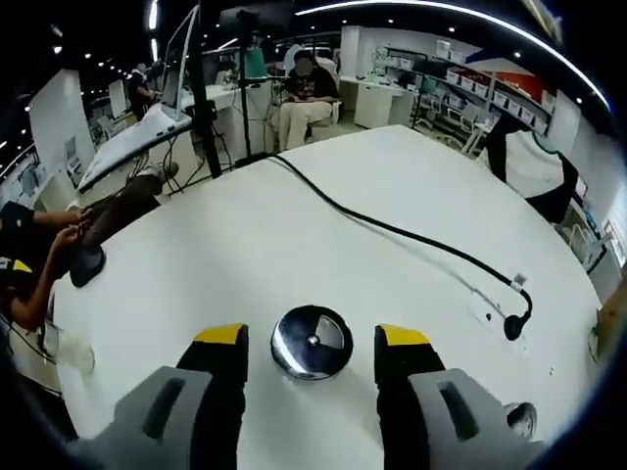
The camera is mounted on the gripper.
the spot at (477, 247) z distance from camera	26.1 cm.
the shiny-capped bottle at (312, 343) distance from viewpoint	9.3 cm.
d(the spot at (256, 202), the shiny-capped bottle at (312, 343))	25.8 cm.
farther item, the spot at (276, 142) vs the spot at (388, 347)	The spot at (276, 142).
the spot at (439, 168) depth value	44.4 cm.
the spot at (256, 202) camera range	31.2 cm.
